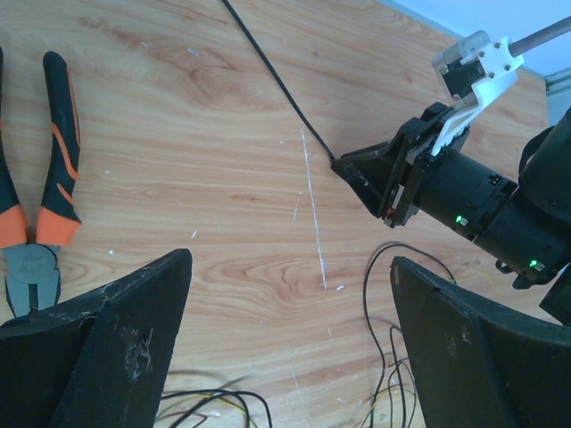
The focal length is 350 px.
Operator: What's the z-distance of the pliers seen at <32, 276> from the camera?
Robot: 22.4 cm
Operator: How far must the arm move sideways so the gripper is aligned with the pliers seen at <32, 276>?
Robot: 16.8 cm left
